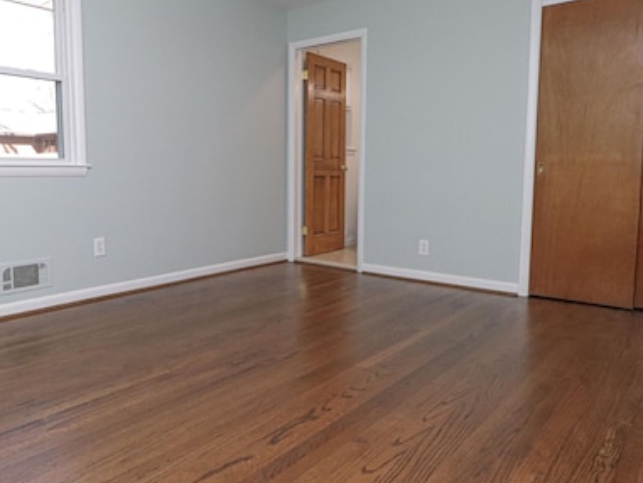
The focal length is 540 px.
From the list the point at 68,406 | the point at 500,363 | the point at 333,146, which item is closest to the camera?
the point at 68,406

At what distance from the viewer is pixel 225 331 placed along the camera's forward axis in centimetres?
296

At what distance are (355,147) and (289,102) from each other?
1572 mm

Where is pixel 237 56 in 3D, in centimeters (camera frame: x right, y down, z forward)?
(-74, -160, 460)

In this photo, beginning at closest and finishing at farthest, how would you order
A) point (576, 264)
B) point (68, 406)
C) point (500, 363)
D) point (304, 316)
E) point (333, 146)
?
1. point (68, 406)
2. point (500, 363)
3. point (304, 316)
4. point (576, 264)
5. point (333, 146)

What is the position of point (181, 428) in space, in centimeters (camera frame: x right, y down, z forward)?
(-49, 64, 183)

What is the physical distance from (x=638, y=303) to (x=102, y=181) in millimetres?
3638

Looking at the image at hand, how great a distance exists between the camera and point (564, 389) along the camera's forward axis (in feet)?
7.69

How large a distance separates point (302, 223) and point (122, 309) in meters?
2.41

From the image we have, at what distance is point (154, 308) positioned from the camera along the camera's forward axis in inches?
135

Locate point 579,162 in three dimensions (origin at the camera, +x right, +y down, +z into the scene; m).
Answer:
(1.70, -0.53, 3.85)

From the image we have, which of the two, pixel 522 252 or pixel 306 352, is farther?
pixel 522 252

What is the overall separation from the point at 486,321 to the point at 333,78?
3.37 meters

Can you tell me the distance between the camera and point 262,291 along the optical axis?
4.01 m

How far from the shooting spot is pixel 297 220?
5360 mm

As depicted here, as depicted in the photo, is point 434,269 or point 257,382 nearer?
point 257,382

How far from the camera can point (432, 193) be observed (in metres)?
4.45

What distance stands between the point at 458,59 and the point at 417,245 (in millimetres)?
1463

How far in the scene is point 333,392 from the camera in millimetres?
2185

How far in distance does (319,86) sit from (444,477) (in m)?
4.47

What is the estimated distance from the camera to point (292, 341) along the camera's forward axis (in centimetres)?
282

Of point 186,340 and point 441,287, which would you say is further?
point 441,287

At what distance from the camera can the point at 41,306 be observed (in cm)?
326
